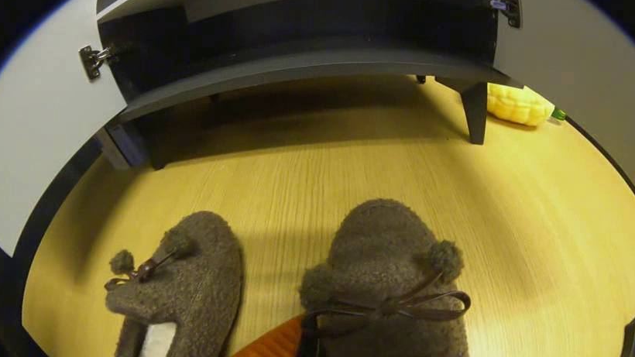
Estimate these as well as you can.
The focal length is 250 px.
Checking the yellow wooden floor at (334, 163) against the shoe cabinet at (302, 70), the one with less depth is the shoe cabinet.
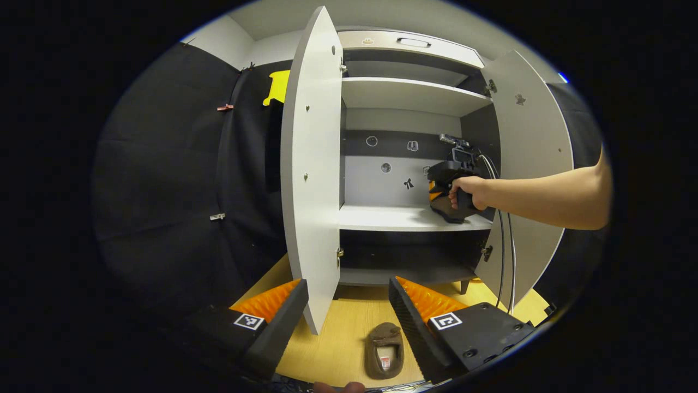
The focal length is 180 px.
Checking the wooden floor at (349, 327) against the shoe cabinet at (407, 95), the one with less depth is the wooden floor.
